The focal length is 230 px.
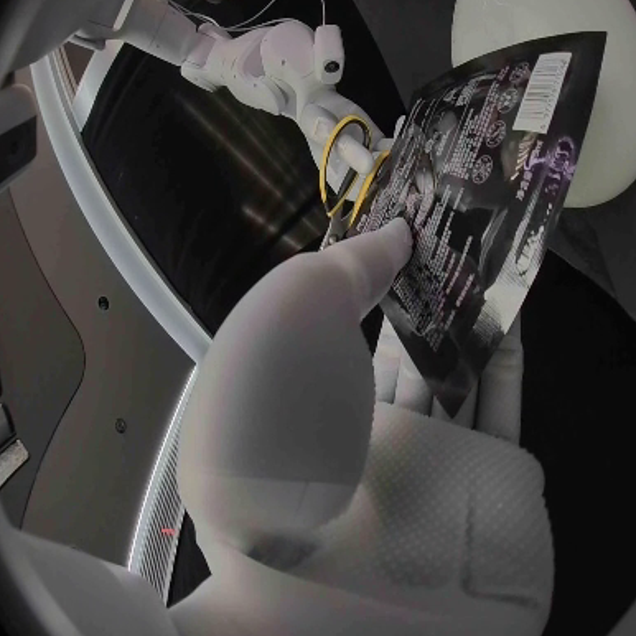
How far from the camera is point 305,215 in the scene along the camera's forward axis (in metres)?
1.18

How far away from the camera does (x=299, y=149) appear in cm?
99.9

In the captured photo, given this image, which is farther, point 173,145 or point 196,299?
point 196,299

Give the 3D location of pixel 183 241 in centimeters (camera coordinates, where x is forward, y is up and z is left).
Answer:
(131.1, 38.5, 90.2)

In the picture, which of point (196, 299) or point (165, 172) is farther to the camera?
point (196, 299)

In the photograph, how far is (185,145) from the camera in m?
1.00

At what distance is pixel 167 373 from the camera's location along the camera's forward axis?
4.244ft

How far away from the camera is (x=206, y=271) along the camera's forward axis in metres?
1.41

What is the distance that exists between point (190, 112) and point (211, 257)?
716mm

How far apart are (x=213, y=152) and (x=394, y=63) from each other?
39.74 inches

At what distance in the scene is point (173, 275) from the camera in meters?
1.46

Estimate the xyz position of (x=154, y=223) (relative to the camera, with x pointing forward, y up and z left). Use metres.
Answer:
(1.260, 0.486, 1.141)

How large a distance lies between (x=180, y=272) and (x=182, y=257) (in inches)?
4.19

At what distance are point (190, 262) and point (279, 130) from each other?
91.6cm

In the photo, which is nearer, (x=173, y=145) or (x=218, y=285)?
(x=173, y=145)

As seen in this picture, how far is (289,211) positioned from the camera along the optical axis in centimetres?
117.6

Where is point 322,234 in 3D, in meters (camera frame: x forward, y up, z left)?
(1.225, 0.378, -0.019)

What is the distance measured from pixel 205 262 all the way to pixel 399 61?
54.92 inches

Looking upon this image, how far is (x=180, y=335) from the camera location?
1459 mm

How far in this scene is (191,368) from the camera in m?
1.46

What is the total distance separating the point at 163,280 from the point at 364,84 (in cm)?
164.3
